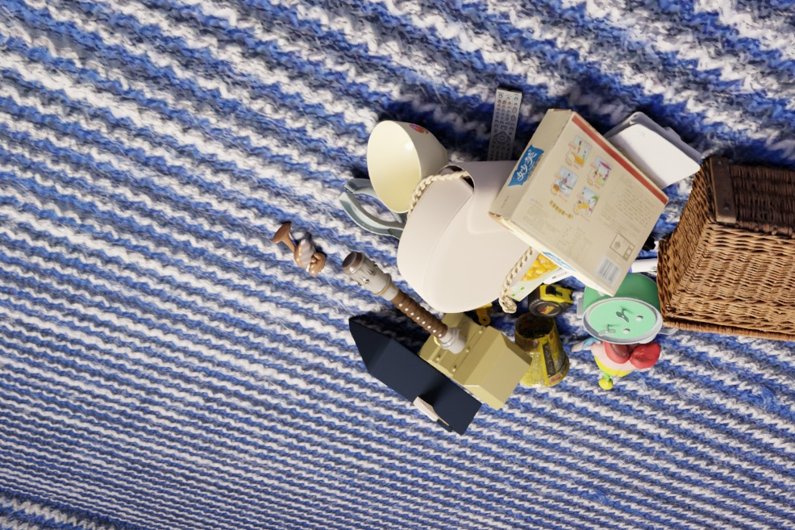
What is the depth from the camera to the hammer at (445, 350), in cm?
115.2
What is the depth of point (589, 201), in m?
0.896
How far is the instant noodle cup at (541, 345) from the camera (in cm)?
125.4
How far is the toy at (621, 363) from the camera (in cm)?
125.6
